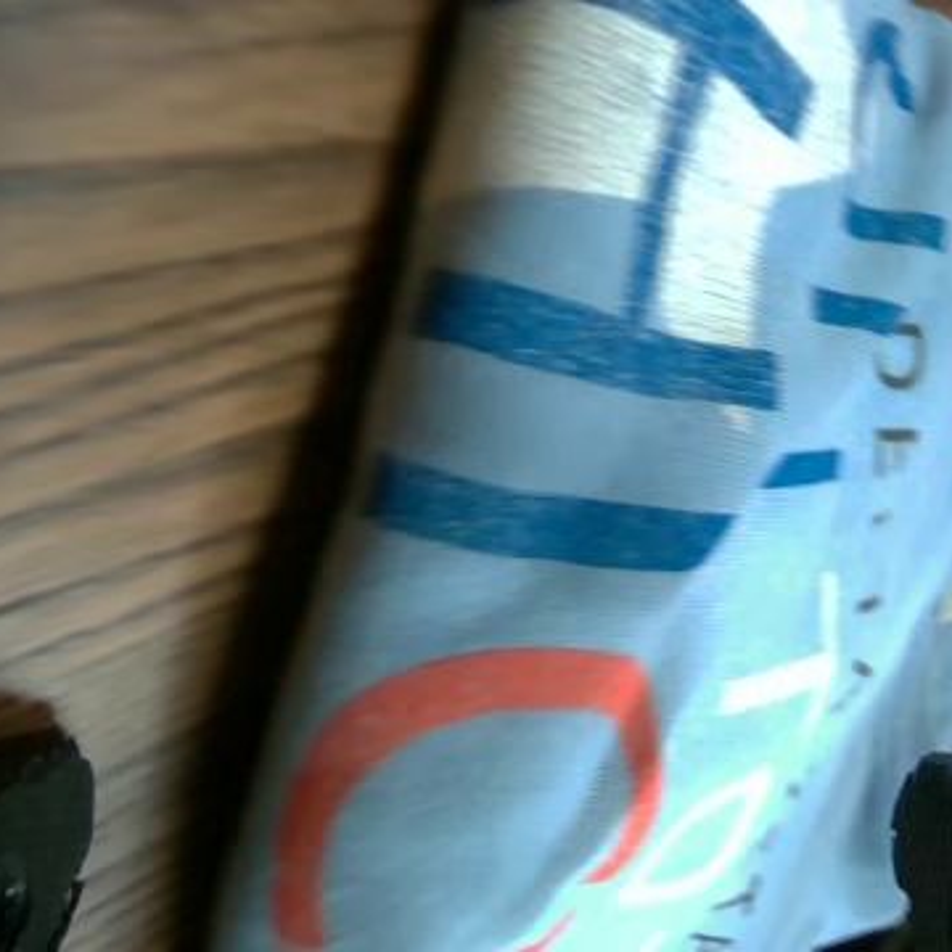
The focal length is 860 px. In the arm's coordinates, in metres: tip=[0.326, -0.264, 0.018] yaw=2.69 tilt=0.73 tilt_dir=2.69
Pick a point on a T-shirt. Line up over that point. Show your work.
T-shirt: pixel (789, 308)
Where the gripper would land: (439, 740)
Offset right in the picture ≈ 0.060 m
Offset up in the picture ≈ 0.042 m
Picture right, in the arm's axes = (cos(yaw), sin(yaw)) = (cos(2.69), sin(2.69)) = (-0.900, 0.436)
Picture up, in the arm's axes = (-sin(yaw), cos(yaw)) = (-0.436, -0.900)
Move = offset right × picture right + offset up × picture up = 0.060 × (-0.900, 0.436) + 0.042 × (-0.436, -0.900) = (-0.072, -0.012) m
Target = tip + move = (0.326, -0.264) + (-0.072, -0.012) = (0.254, -0.276) m
Distance to move = √((-0.072)² + (-0.012)²) = 0.073 m
Lined up already (within 0.02 m)? 0.073 ≥ 0.02, so no
